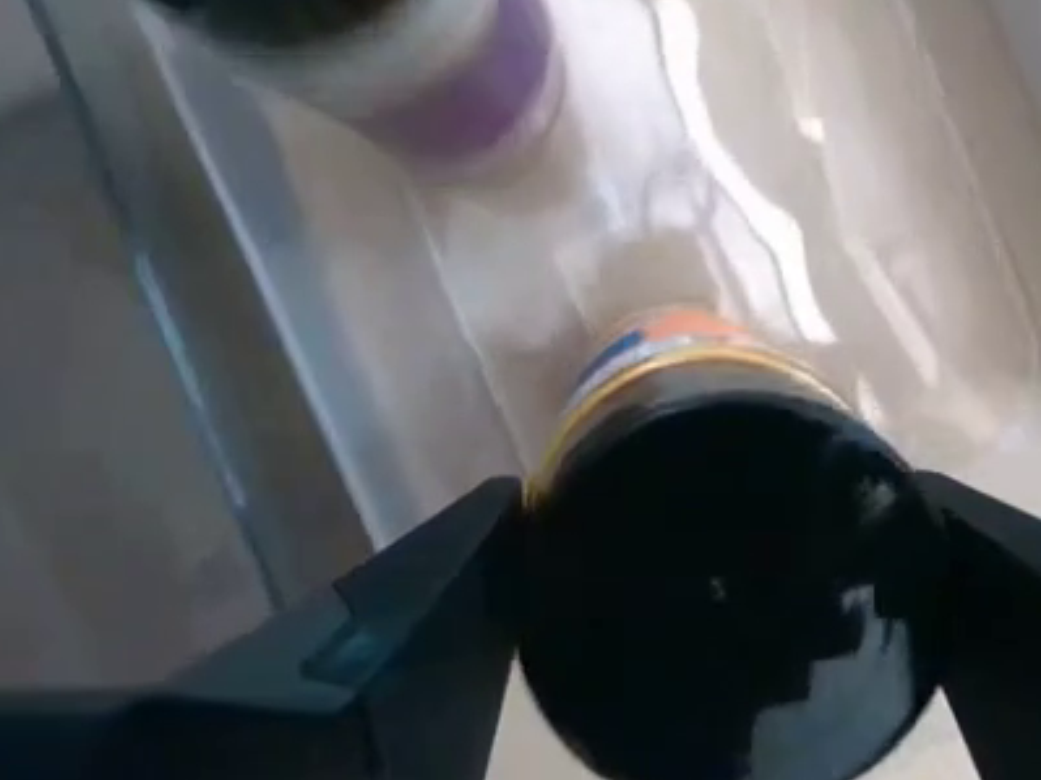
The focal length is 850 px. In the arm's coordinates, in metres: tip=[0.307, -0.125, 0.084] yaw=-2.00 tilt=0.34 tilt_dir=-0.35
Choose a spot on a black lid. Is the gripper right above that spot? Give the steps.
Black lid: pixel (724, 593)
Where the gripper would land: (699, 525)
Offset right in the image ≈ 0.001 m
Offset up in the image ≈ -0.002 m
Image right, in the arm's axes = (cos(yaw), sin(yaw)) = (cos(-2.00), sin(-2.00)) = (-0.416, -0.909)
Image up, in the arm's axes = (-sin(yaw), cos(yaw)) = (0.909, -0.416)
Move = offset right · image right + offset up · image up = 0.001 · (-0.416, -0.909) + (-0.002) · (0.909, -0.416) = (-0.002, 0.000) m
Goal = tip + move = (0.307, -0.125) + (-0.002, 0.000) = (0.305, -0.125) m
Distance to move = √((-0.002)² + 0.000²) = 0.002 m
Lined up (within 0.02 m)? 0.002 < 0.02, so yes
